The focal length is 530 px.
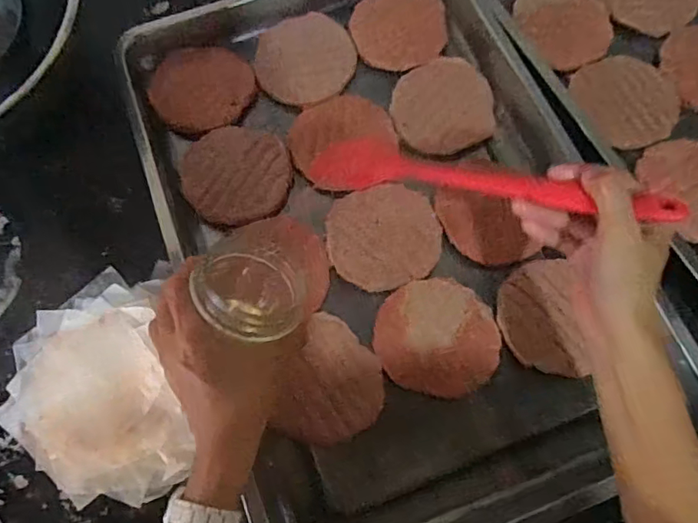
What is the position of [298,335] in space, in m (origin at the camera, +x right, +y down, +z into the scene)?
(-0.038, 0.055, 0.386)

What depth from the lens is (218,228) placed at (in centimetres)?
53.4

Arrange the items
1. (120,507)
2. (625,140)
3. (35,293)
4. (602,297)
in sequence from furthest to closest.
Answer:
(625,140)
(35,293)
(120,507)
(602,297)

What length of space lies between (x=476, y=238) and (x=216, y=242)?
0.254 m

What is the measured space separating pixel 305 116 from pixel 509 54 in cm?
21.7

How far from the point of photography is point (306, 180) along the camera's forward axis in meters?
0.552

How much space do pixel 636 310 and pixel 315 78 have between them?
1.331ft

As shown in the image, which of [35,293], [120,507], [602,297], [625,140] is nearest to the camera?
[602,297]

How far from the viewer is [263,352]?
1.199 ft

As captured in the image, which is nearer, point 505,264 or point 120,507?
point 120,507

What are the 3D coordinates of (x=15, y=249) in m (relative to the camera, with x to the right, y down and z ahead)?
(-0.330, -0.011, 0.515)

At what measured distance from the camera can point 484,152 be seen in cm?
57.6

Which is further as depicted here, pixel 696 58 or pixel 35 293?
pixel 696 58

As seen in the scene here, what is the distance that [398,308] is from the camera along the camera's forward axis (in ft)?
1.622

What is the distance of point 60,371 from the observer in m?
0.467

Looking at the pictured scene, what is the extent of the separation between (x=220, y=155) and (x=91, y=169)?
0.141m

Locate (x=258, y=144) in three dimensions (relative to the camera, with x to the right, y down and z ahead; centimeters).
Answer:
(-9.6, -12.1, 55.9)

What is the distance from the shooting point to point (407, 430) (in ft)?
1.484

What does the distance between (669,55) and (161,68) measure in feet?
1.824

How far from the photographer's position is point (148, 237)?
1.786ft

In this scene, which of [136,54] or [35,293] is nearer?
[35,293]

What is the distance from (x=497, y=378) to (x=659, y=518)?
16.9cm

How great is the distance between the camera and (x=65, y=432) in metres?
0.447
